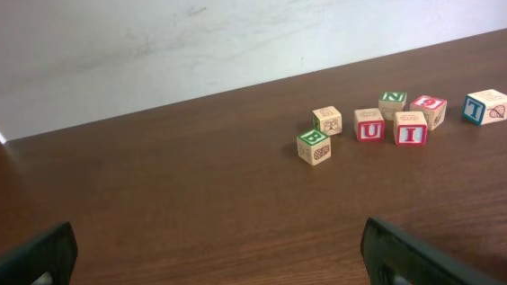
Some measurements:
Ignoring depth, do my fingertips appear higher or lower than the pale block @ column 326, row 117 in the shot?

Lower

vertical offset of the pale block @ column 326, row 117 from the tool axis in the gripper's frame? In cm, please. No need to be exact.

Down by 8 centimeters

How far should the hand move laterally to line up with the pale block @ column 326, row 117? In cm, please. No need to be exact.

Right by 14 centimeters

